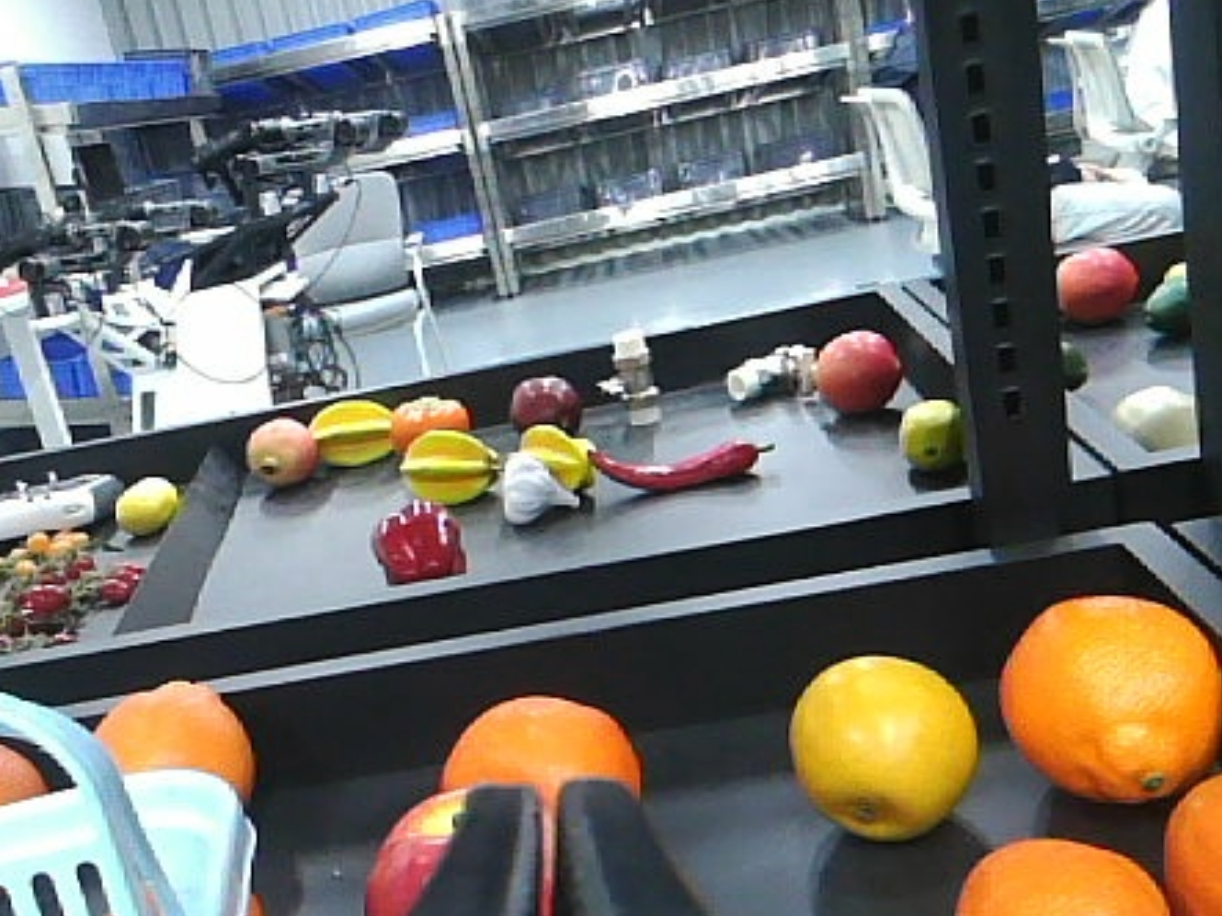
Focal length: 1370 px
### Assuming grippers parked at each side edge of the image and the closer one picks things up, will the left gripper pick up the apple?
No.

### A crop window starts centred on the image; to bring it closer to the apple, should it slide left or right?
Right.

